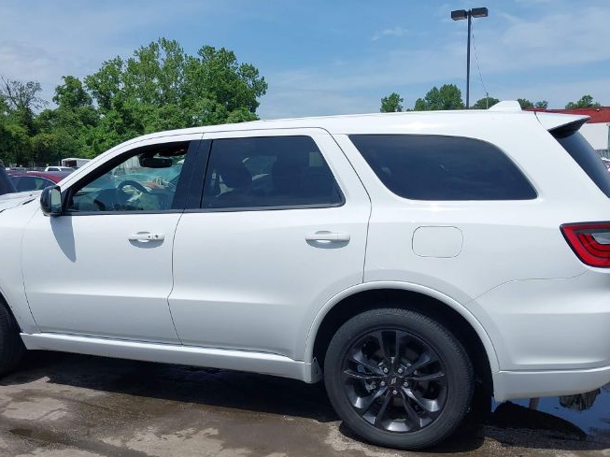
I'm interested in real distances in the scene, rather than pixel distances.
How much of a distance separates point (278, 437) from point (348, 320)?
880 mm

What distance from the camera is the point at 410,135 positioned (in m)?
3.69

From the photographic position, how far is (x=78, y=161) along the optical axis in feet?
135

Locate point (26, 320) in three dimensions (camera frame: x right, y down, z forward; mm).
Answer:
(-2021, 664, 4509)

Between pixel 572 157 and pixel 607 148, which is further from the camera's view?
pixel 607 148

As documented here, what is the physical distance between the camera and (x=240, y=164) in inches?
159

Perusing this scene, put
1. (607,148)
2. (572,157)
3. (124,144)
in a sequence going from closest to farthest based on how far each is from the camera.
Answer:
(572,157), (124,144), (607,148)

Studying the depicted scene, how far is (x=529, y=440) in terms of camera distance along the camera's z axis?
151 inches

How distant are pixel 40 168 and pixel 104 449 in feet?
166

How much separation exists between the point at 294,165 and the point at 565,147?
153 cm

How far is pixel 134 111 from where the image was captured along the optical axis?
4919 centimetres

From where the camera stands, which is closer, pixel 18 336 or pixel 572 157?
pixel 572 157

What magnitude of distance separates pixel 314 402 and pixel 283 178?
1.64m

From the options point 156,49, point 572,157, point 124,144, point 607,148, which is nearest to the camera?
point 572,157

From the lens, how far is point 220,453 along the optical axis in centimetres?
364

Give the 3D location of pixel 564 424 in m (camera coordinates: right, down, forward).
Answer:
(1.65, 1.25, 4.07)

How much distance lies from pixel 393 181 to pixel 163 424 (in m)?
2.14

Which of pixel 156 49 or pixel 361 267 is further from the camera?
pixel 156 49

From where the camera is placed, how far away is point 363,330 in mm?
3591

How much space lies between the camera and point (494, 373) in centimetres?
342

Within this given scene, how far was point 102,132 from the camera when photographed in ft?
162

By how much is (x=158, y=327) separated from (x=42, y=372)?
1.70 meters

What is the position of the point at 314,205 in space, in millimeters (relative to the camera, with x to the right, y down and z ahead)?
(54, -138, 3764)
